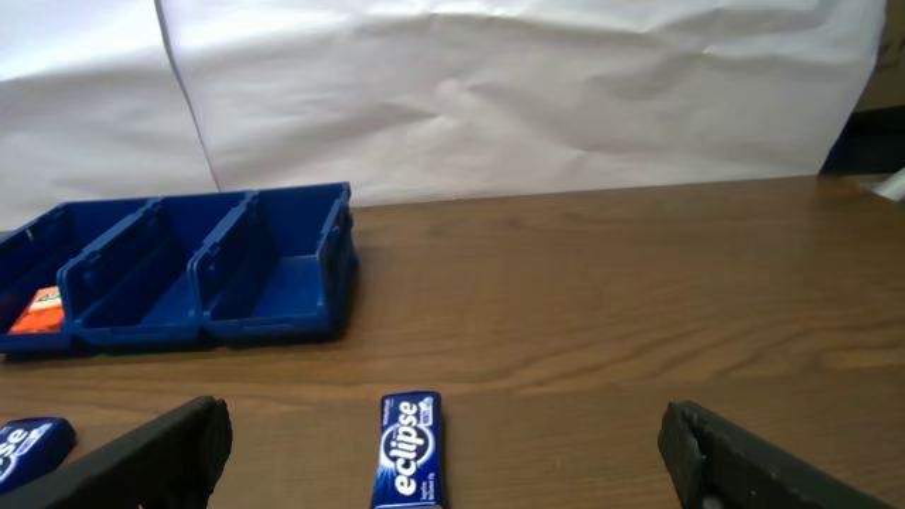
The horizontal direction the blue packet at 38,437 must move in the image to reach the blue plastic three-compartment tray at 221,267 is right.
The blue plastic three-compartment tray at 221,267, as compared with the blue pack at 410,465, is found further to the left in the image.
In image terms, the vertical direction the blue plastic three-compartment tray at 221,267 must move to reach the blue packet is down.
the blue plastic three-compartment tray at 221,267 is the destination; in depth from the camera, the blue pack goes farther
